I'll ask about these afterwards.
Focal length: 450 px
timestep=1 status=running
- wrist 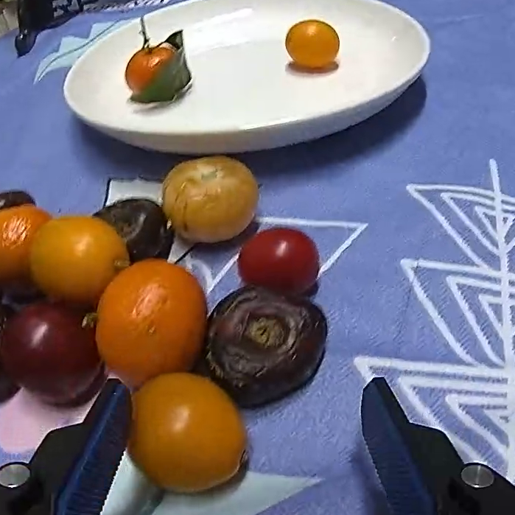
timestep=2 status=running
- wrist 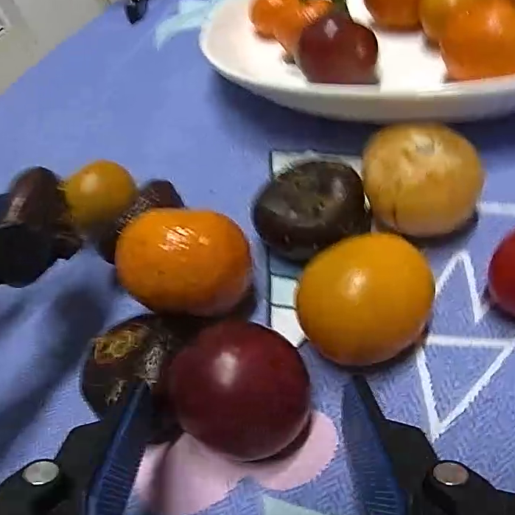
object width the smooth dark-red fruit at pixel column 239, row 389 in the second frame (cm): 4
